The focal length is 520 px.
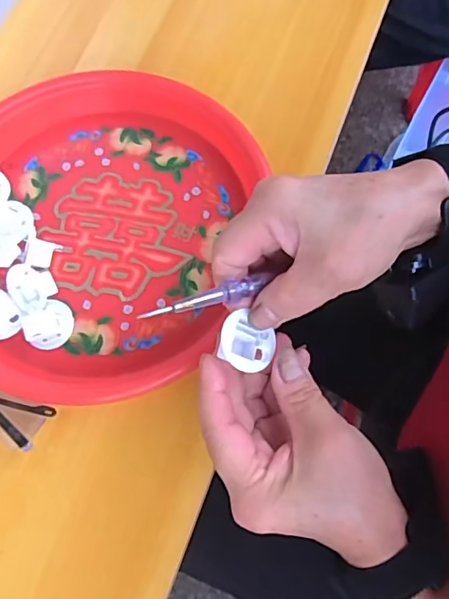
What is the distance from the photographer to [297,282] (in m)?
0.246

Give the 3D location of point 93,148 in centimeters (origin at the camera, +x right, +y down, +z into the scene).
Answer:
(-9.7, -11.5, 40.7)

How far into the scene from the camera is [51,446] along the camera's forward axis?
35.2 cm

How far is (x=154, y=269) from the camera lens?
1.226 ft

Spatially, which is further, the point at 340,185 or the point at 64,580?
the point at 64,580

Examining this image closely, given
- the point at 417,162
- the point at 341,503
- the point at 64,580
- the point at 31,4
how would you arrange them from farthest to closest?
the point at 31,4
the point at 64,580
the point at 417,162
the point at 341,503

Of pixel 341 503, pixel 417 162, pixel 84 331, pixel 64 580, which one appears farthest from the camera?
pixel 84 331

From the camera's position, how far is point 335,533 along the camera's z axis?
0.243 meters

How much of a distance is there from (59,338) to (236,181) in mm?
166

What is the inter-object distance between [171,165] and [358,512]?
278mm

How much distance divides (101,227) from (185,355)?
0.395ft

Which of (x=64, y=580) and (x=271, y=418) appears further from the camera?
(x=64, y=580)

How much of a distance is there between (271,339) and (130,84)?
23.8 cm

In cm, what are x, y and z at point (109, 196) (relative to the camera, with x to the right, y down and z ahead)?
(-8.2, -7.6, 39.4)

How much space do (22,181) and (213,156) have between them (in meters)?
0.143

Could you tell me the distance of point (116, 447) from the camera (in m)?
0.349

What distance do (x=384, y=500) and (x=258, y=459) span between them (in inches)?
2.57

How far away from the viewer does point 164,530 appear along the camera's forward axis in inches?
12.97

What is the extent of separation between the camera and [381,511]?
0.244 meters

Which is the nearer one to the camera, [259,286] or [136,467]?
[259,286]

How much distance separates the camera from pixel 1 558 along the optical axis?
0.334 meters

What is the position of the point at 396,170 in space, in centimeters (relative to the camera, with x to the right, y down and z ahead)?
(9.1, -6.7, 26.0)

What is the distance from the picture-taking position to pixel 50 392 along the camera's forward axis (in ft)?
1.098
